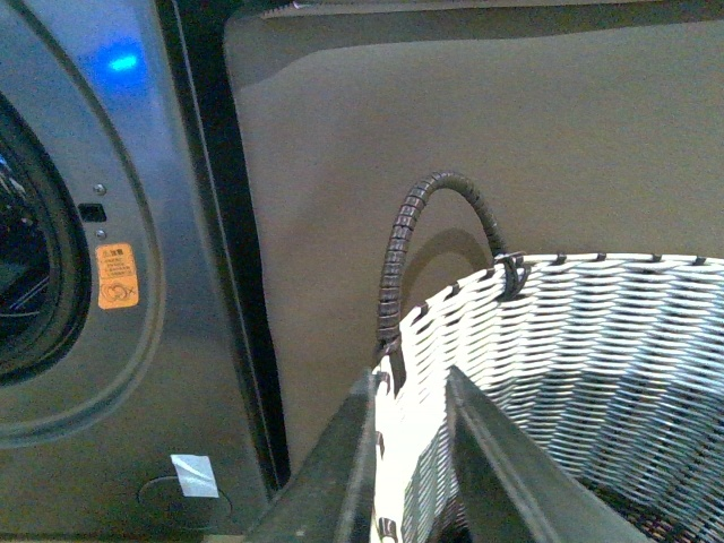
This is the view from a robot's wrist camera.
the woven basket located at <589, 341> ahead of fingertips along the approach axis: 9 in
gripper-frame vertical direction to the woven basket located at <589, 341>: down
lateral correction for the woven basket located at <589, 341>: right
